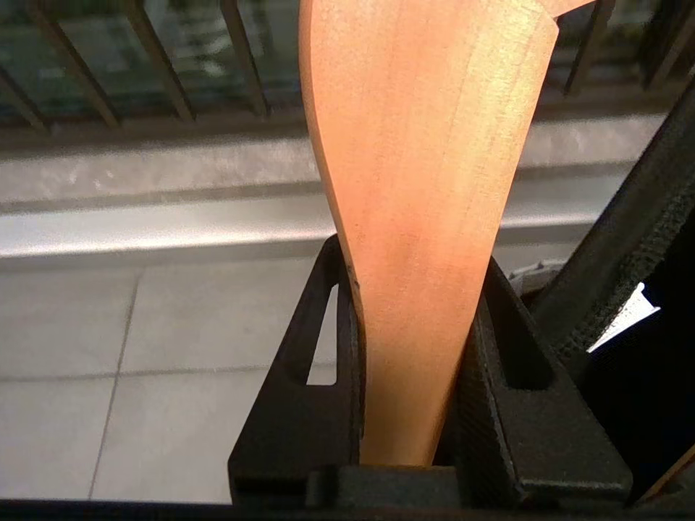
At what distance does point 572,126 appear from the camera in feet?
2.577

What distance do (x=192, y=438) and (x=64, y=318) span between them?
0.404 metres

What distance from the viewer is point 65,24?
2.217 ft

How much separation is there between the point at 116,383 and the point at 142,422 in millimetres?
100

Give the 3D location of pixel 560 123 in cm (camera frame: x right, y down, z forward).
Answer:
(36.6, -23.5, 78.9)

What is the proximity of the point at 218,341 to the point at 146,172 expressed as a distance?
0.355 m

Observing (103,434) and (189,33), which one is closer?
(189,33)

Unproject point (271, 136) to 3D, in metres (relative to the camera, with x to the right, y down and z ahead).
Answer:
(-0.130, -0.215, 0.818)

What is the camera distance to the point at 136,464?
857 mm

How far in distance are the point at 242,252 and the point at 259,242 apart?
0.052 m

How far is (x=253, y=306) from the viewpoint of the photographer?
0.987 m

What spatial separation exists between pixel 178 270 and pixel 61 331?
26.8cm

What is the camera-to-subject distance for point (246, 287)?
1008mm

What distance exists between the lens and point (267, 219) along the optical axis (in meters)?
0.929

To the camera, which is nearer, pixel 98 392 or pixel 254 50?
pixel 254 50

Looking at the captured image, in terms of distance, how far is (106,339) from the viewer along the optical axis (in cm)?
98.1

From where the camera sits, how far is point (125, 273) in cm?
104.6

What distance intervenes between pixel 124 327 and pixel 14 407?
0.248 metres

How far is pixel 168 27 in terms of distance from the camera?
685 mm

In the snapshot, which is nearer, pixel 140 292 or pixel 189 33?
pixel 189 33

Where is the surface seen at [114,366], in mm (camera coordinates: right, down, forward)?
(-466, 213, 951)
